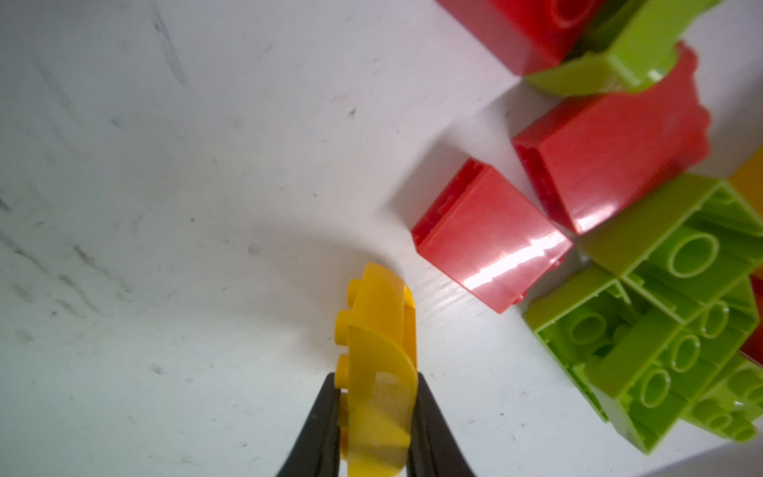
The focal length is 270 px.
Q: For grasp planning: is the width of the red studded plastic brick at (483, 234) less than 5.4 centimetres?
a. Yes
b. No
A: a. Yes
Q: In the wrist camera image, which vertical direction is the red studded plastic brick at (483, 234) from the curved yellow lego at (377, 376)? Pick down or up.
a. up
b. down
A: a. up
